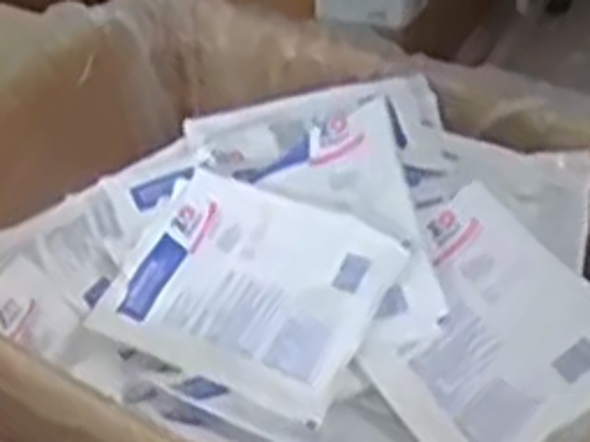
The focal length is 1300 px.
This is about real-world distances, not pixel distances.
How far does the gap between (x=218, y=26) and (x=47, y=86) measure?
170 mm

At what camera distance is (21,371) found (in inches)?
29.85

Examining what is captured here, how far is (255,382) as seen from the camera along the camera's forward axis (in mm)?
778

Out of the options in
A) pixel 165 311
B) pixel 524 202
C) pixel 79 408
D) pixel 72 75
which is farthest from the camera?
pixel 72 75

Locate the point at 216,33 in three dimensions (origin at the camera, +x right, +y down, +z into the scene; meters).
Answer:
(-0.071, -0.169, 1.168)

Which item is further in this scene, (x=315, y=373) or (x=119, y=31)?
(x=119, y=31)

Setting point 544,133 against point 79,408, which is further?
point 544,133

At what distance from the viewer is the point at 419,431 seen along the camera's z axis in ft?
2.51

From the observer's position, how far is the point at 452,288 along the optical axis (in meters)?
0.81

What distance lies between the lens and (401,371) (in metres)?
0.79

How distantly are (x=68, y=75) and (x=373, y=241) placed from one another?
41.4 cm

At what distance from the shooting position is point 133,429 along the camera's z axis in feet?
2.33

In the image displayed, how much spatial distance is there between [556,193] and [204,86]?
38.0cm

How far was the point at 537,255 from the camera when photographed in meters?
0.78

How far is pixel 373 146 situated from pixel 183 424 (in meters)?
0.23

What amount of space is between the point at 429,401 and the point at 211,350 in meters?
0.13

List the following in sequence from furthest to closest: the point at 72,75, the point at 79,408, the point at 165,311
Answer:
the point at 72,75, the point at 165,311, the point at 79,408

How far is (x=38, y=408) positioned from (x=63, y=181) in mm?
412

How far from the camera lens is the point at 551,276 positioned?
2.524 ft

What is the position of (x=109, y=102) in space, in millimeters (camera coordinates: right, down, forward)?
(-166, -106, 1156)

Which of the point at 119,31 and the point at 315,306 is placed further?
the point at 119,31

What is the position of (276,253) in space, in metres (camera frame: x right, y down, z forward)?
(-0.012, 0.021, 0.830)

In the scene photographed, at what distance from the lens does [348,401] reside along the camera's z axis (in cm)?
80.7
